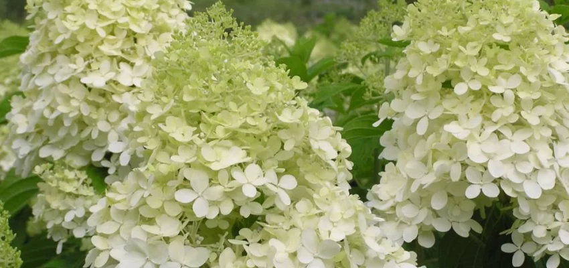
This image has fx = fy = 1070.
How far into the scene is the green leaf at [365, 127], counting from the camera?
I'd estimate 87 cm.

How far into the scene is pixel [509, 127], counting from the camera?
I'd estimate 76 cm.

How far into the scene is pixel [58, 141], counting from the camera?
I'd estimate 92 cm.

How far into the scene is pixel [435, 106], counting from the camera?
I'd estimate 78 cm.

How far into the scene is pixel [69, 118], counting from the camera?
I'd estimate 89 cm.

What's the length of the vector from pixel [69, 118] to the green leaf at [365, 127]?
Around 24 cm.

